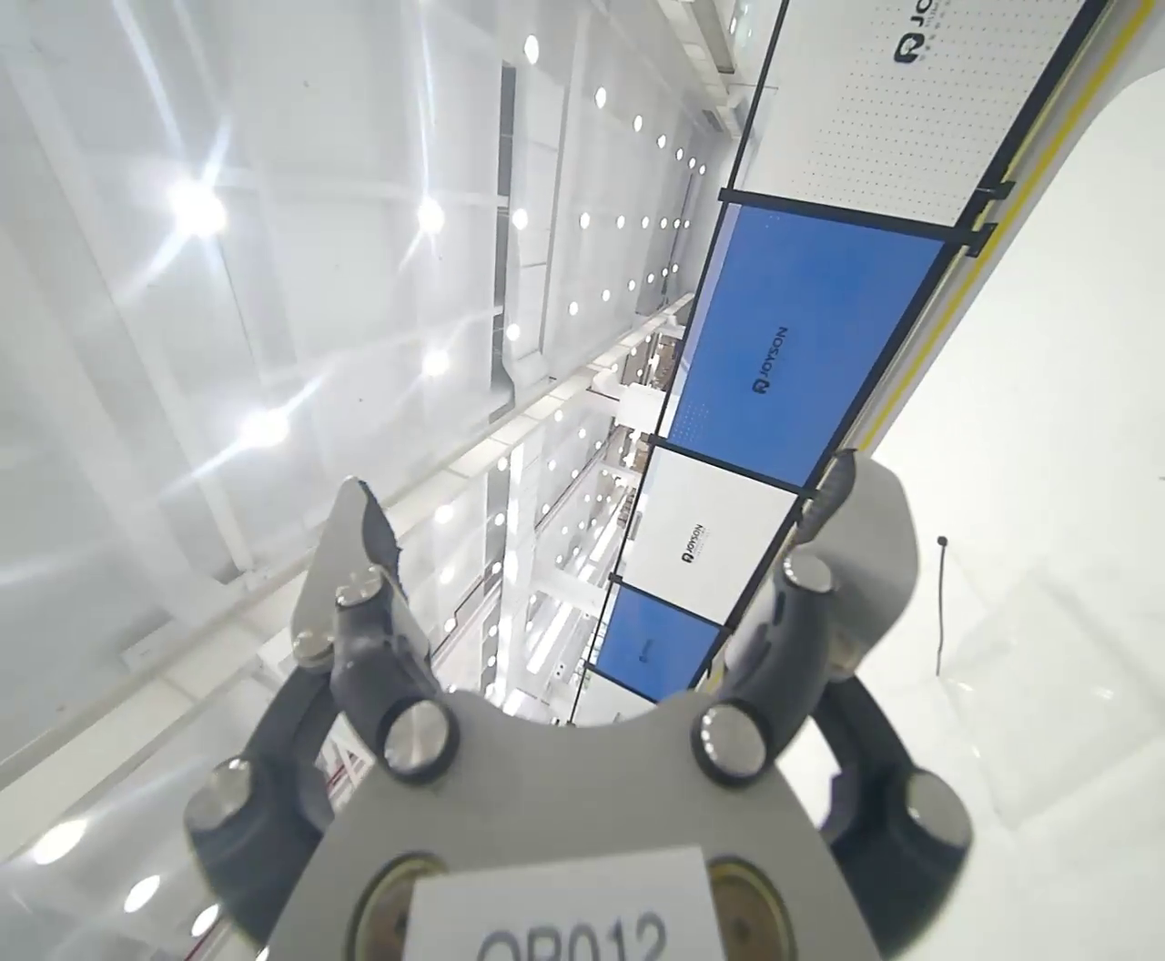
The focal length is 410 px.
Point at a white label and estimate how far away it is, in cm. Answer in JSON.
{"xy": [621, 905], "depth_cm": 4.1}
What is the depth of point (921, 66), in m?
1.50
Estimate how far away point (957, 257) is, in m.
1.79
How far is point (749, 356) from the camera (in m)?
2.29
